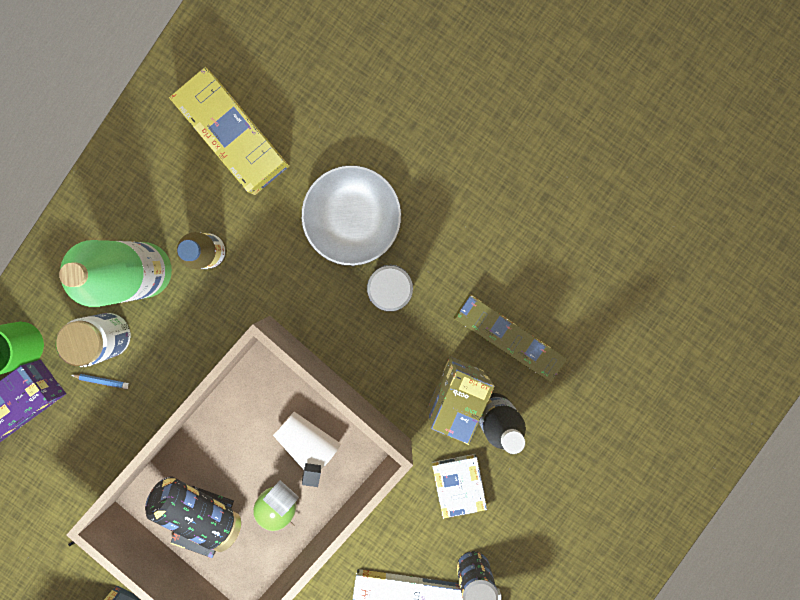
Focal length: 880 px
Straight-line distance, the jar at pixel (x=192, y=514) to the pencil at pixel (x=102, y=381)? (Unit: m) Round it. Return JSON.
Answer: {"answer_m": 0.3}
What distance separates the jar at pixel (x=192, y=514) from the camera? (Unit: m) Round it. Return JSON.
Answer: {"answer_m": 1.3}
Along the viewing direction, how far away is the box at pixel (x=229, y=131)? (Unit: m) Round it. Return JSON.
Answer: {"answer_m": 1.3}
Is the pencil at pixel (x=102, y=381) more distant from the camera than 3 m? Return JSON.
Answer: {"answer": false}
